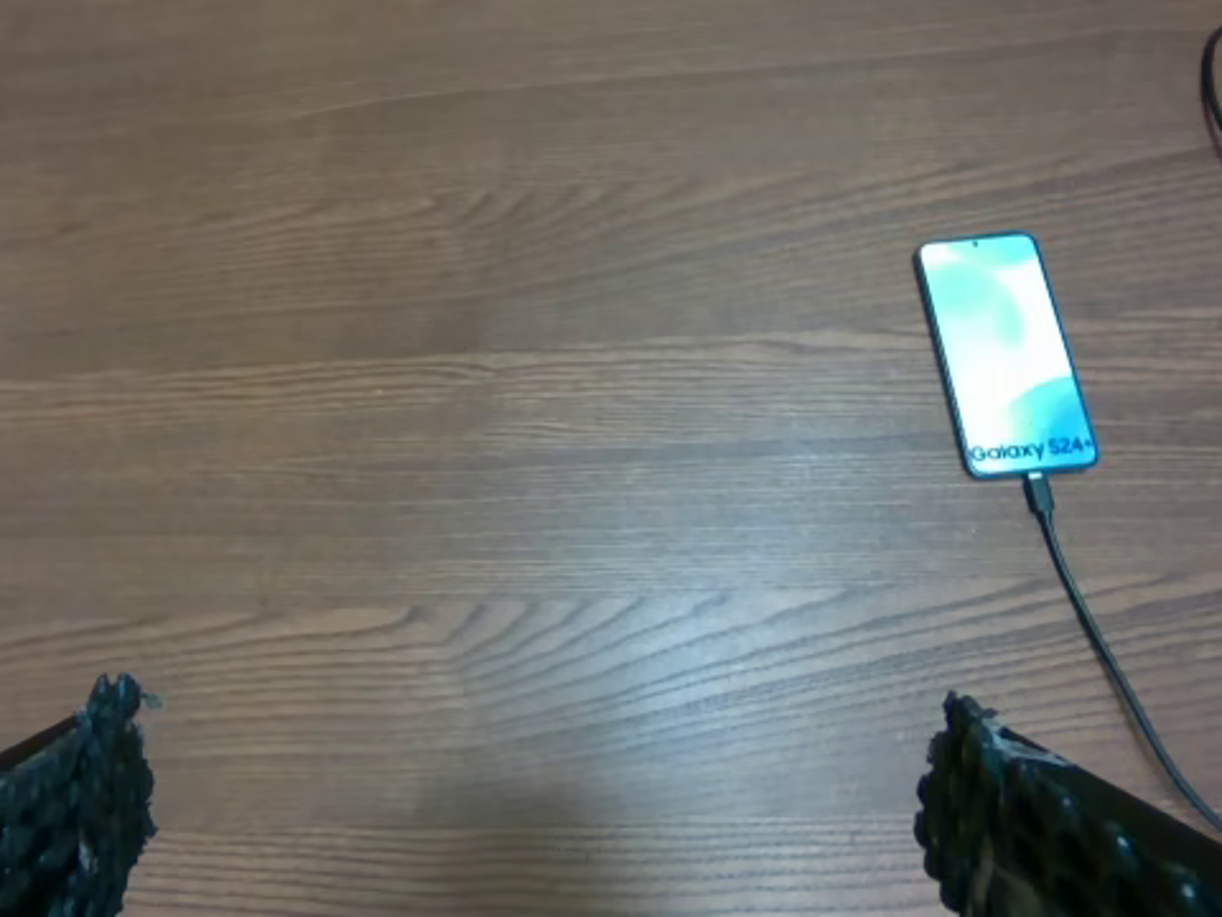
1. From this photo, how wide is the phone @ (x=1017, y=398)?
It measures about 7.7 centimetres.
